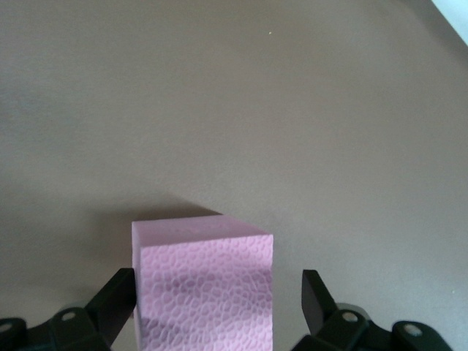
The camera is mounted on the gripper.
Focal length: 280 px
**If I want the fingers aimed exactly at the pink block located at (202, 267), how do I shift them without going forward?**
Left 4 mm / up 28 mm

